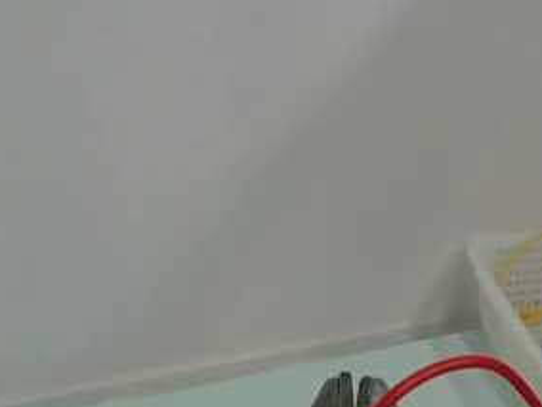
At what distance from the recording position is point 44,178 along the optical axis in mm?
654

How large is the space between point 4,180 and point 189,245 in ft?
0.570

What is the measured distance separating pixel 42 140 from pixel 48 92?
41mm

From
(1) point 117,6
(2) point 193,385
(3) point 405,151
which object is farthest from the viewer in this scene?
(2) point 193,385

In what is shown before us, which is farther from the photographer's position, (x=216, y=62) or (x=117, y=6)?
(x=216, y=62)

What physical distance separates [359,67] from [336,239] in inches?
7.34

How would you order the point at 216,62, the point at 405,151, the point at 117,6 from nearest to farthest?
the point at 117,6, the point at 216,62, the point at 405,151

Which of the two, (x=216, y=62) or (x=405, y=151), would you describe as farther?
(x=405, y=151)

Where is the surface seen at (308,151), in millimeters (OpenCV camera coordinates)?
(37, -47, 716)

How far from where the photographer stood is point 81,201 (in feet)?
2.211

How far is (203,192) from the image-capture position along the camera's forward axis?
704mm

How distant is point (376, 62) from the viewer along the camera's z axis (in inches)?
27.02

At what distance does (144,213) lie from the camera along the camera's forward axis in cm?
69.8

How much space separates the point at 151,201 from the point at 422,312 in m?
0.371

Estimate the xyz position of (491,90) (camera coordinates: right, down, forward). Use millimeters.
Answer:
(219, -111, 740)

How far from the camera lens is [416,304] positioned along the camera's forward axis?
872mm

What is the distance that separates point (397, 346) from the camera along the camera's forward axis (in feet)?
2.795

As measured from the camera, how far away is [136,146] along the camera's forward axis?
2.170 feet

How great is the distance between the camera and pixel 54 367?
29.99 inches

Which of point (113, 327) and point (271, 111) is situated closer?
point (271, 111)

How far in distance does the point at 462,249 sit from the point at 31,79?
0.489 meters

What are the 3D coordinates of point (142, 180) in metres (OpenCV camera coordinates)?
(-0.111, -0.018, 0.681)

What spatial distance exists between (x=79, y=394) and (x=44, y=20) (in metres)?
0.383
